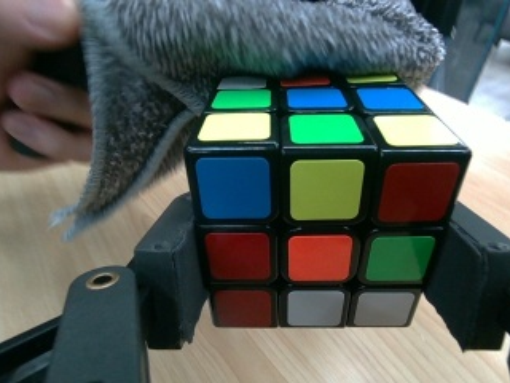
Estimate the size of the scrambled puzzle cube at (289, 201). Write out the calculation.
True size: about 5.5 cm
Opposite edges: (193, 201), (453, 201)
Size in the image = 453 - 193 = 260 px
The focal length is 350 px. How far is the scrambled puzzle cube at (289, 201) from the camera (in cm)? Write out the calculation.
Distance = focal length * true size / size in the image = 350 * 5.5 / 260 = 7.4 cm
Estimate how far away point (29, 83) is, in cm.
14.9
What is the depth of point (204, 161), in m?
0.068
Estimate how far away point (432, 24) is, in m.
1.283
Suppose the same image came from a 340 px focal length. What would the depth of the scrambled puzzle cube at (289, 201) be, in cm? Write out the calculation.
Distance = focal length * true size / size in the image = 340 * 5.5 / 260 = 7.2 cm
